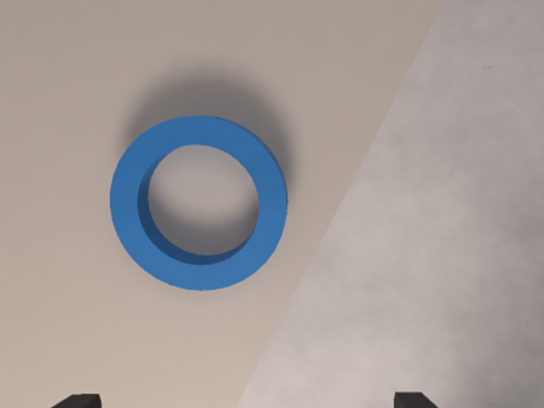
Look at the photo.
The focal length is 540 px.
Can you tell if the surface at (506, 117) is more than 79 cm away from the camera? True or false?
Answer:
False.
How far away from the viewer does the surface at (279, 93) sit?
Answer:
34.7 cm.
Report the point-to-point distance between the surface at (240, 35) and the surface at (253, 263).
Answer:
14.3 cm.
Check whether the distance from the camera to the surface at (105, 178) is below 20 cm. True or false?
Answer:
False.
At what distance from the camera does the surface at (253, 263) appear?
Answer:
34.2 cm.
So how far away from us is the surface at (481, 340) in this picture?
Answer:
37.0 cm.
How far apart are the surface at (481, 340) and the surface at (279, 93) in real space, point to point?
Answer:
22.0 cm.
